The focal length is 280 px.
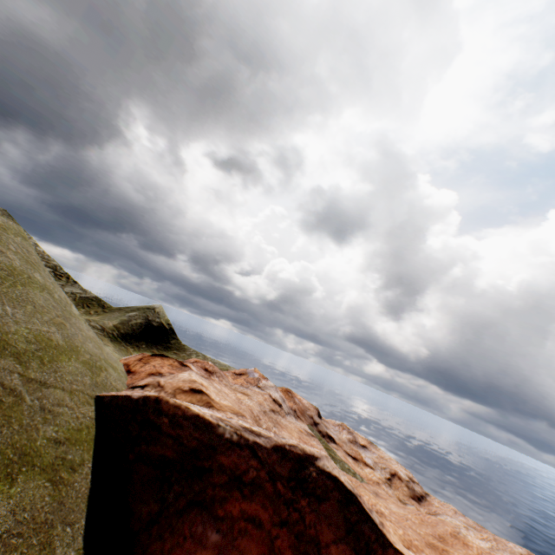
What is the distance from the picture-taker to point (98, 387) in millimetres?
11766

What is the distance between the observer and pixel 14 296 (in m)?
10.5

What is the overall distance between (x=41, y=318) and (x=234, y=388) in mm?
12433

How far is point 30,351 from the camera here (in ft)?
31.8

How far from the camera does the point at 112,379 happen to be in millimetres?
12938

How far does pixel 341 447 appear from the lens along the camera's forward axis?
95.7ft

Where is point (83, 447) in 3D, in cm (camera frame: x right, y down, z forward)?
(-659, 579, 943)

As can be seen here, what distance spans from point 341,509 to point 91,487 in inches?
351

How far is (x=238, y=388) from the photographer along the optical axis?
67.0 feet

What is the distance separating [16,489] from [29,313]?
19.7 ft

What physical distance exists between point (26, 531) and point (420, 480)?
8991cm

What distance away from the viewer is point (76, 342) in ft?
40.0

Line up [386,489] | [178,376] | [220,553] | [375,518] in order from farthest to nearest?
1. [386,489]
2. [178,376]
3. [375,518]
4. [220,553]

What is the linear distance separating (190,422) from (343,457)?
862 inches

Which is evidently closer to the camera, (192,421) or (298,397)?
(192,421)

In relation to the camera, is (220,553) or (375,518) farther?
(375,518)

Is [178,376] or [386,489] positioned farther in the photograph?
[386,489]

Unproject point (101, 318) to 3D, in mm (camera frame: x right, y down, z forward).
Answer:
(-18860, 4402, 29656)

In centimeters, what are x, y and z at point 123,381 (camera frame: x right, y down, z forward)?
(-774, 526, 1396)

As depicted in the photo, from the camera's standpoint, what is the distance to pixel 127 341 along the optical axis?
27516mm

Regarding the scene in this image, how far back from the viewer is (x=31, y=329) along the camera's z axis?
33.6ft

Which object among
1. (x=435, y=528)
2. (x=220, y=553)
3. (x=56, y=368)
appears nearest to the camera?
(x=220, y=553)

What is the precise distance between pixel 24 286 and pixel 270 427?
49.1ft
